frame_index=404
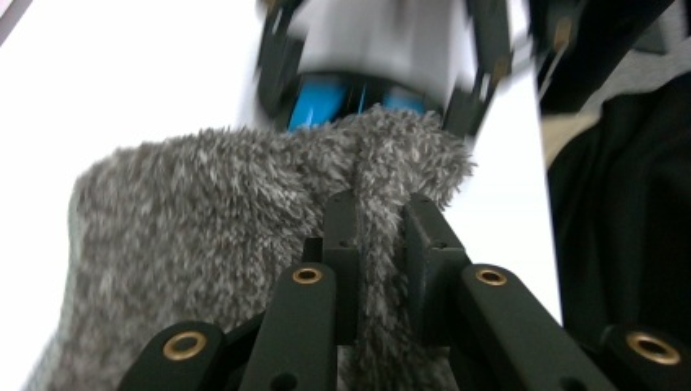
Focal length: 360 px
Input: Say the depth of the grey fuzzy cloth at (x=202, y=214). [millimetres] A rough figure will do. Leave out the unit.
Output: 97
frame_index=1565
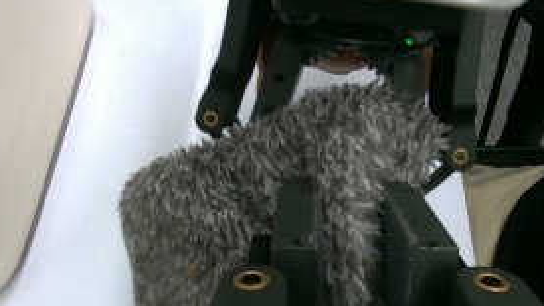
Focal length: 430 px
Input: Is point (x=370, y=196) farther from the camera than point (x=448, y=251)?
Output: Yep.
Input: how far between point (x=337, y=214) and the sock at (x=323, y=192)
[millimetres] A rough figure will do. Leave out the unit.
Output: 7
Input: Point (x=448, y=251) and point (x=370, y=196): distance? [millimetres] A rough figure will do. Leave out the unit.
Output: 24
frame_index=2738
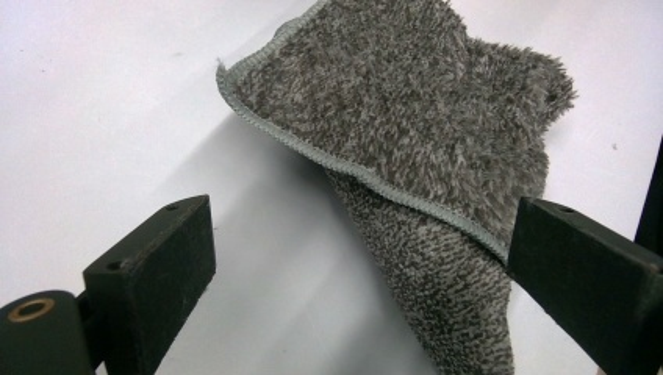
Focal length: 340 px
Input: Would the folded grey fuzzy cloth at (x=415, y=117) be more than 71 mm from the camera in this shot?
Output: Yep.
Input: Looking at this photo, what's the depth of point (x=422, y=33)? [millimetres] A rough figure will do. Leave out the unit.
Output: 168
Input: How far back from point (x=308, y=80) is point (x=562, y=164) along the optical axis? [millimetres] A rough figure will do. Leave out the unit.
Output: 33
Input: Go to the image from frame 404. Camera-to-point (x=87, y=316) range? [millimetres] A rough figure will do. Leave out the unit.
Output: 95
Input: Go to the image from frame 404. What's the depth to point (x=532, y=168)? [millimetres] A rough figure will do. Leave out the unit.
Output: 172
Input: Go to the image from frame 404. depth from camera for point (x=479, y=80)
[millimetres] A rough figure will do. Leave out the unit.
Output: 131
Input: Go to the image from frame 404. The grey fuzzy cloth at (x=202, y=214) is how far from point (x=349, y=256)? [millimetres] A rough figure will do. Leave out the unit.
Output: 51
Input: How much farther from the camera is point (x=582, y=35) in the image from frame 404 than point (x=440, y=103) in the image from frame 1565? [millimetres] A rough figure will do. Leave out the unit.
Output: 227
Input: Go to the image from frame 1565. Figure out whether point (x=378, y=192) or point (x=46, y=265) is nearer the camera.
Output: point (x=378, y=192)
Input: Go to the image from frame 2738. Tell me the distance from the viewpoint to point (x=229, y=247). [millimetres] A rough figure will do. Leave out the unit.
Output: 149
